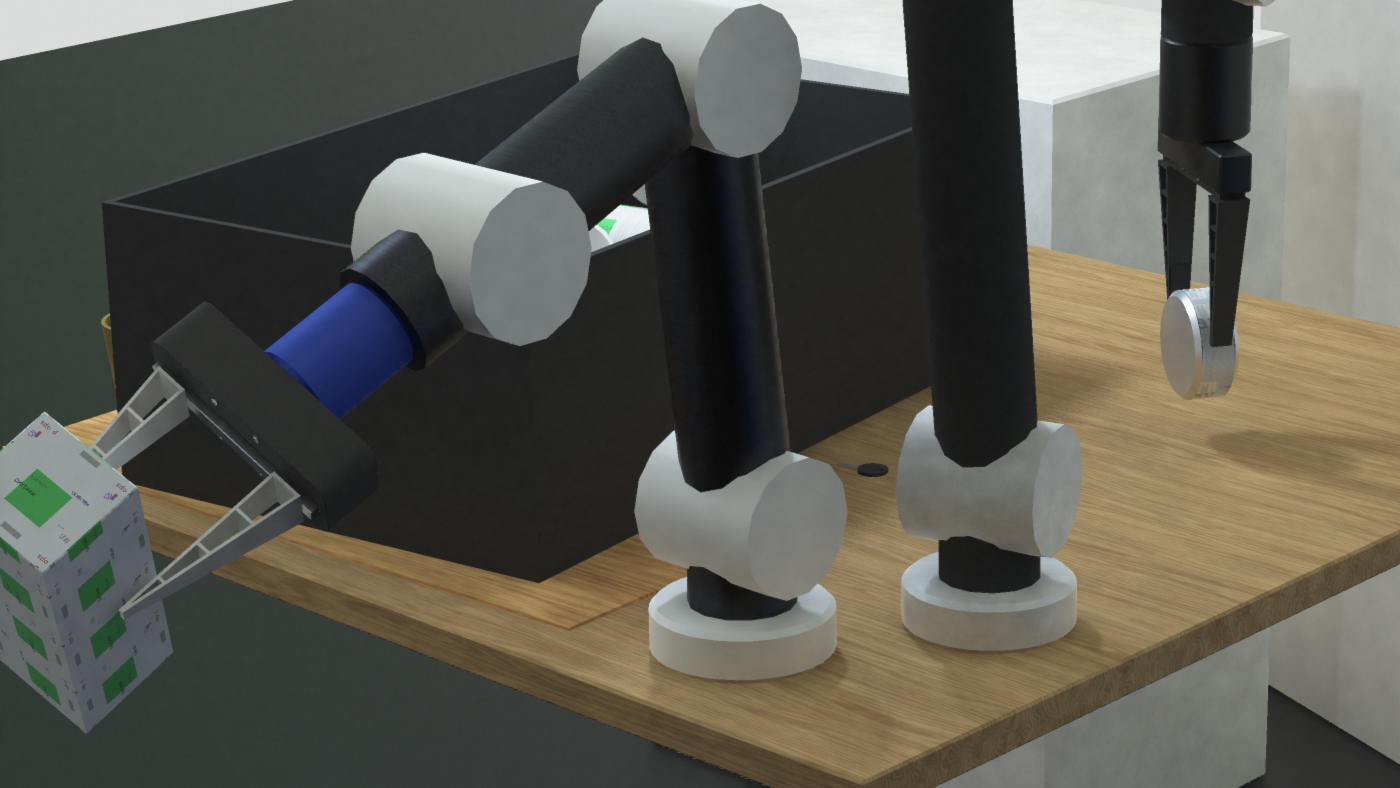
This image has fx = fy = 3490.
Operator: between the key @ (x=867, y=469) and the spot at pixel (x=11, y=644) which is further from camera
Reply in plain English.
Robot: The key @ (x=867, y=469) sits farther back.
Operator: between the box @ (x=74, y=575) and the can @ (x=1194, y=349) which is further from camera
Reply in plain English.
Robot: The can sits farther back.
Operator: between the spot at pixel (x=886, y=465) and the spot at pixel (x=162, y=381) which is further from camera
Reply in plain English.
Robot: The spot at pixel (x=886, y=465) sits farther back.
Operator: between the spot at pixel (x=904, y=341) and the spot at pixel (x=1068, y=461) which is further from camera
Reply in plain English.
Robot: The spot at pixel (x=904, y=341) sits farther back.
Operator: If I'm looking through this camera, how far away is the spot at pixel (x=565, y=512)? Reply in plain English.
Robot: It's 245cm away.
Operator: Please tell me the depth of the spot at pixel (x=344, y=170) as seen from the camera. Reply in plain English.
Robot: 280cm from the camera.
